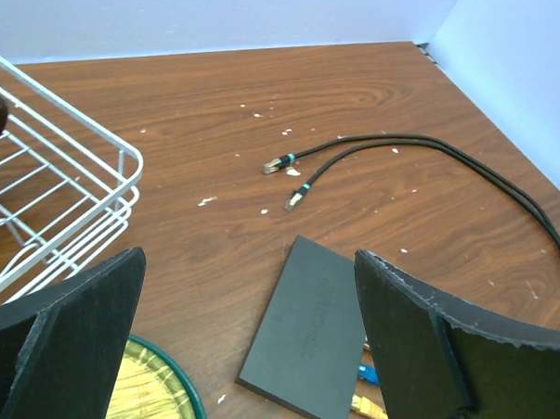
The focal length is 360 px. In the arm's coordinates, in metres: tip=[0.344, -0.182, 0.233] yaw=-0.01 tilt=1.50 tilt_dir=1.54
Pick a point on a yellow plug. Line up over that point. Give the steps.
Yellow plug: at (362, 405)
Where the gripper would land: (203, 374)
Error right in the image ≈ 0.142 m
Error up in the image ≈ -0.023 m
Image right, in the arm's axes = (cos(yaw), sin(yaw)) = (cos(-0.01), sin(-0.01)) = (1.000, -0.010)
Image up, in the arm's axes = (-sin(yaw), cos(yaw)) = (0.010, 1.000)
Move = error right × image right + error up × image up = 0.142 × (1.000, -0.010) + (-0.023) × (0.010, 1.000) = (0.142, -0.024) m
Target = tip + move = (0.344, -0.182) + (0.142, -0.024) = (0.486, -0.206) m
Distance to move = √(0.142² + (-0.024)²) = 0.144 m
Lined up before moving (within 0.02 m)? 0.144 ≥ 0.02, so no
